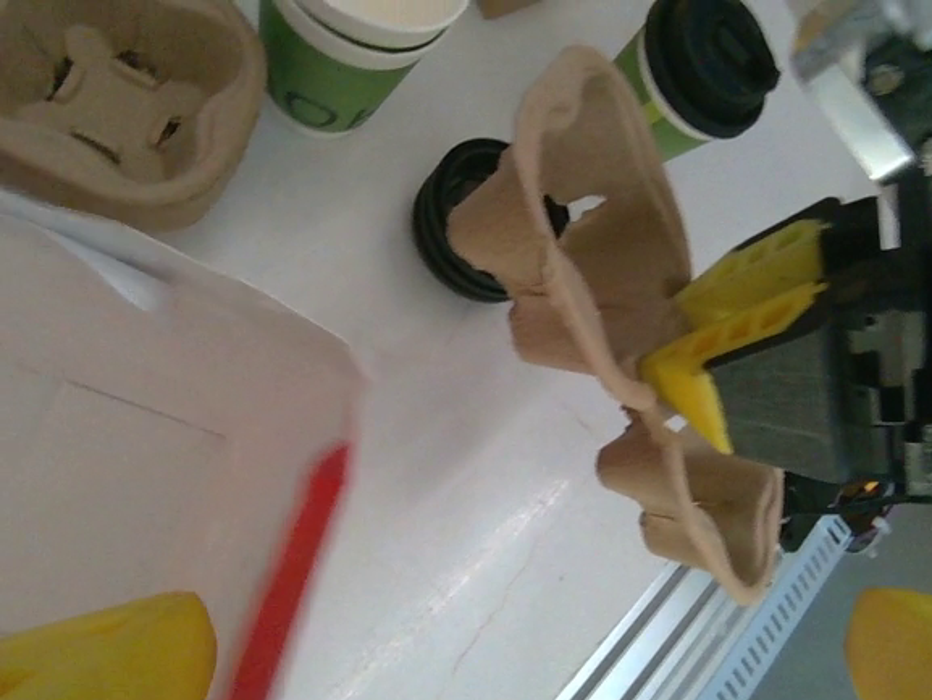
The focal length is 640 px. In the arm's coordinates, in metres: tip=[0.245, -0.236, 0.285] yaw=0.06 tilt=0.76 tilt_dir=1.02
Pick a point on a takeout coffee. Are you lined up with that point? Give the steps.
Takeout coffee: pixel (711, 68)
Where the gripper would land, going straight down: (277, 526)
Gap right in the picture ≈ 0.194 m
Gap up in the picture ≈ 0.242 m
Picture right, in the arm's axes = (cos(yaw), sin(yaw)) = (cos(0.06), sin(0.06)) = (0.998, 0.060)
Picture up, in the arm's axes = (-sin(yaw), cos(yaw)) = (-0.060, 0.998)
Move = gap right · picture right + gap up · picture up = 0.194 · (0.998, 0.060) + 0.242 · (-0.060, 0.998) = (0.179, 0.253) m
New position = tip + move = (0.245, -0.236) + (0.179, 0.253) = (0.424, 0.017) m
Length of the move = √(0.179² + 0.253²) = 0.310 m
Lined up (within 0.02 m)? 0.310 ≥ 0.02, so no
